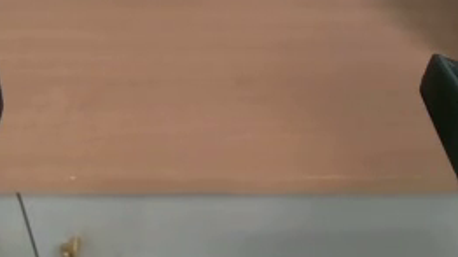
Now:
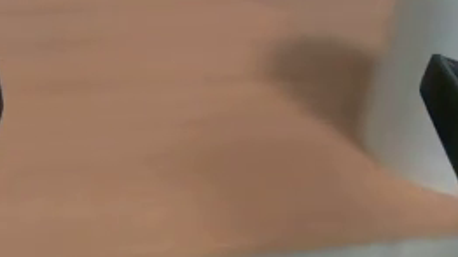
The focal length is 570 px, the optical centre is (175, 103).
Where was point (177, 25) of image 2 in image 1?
out of view
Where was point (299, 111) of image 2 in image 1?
[413, 41]
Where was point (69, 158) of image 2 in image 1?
[155, 73]
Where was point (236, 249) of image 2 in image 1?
[333, 182]
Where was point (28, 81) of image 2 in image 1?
out of view
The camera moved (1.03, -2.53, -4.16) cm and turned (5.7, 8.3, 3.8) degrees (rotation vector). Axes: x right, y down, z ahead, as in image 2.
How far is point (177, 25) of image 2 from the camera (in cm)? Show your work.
Match in image 1: out of view, so can't triangulate
Depth by eye ≈ 80.7 cm
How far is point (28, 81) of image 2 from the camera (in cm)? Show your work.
Match in image 1: out of view, so can't triangulate
Depth by eye ≈ 67.4 cm
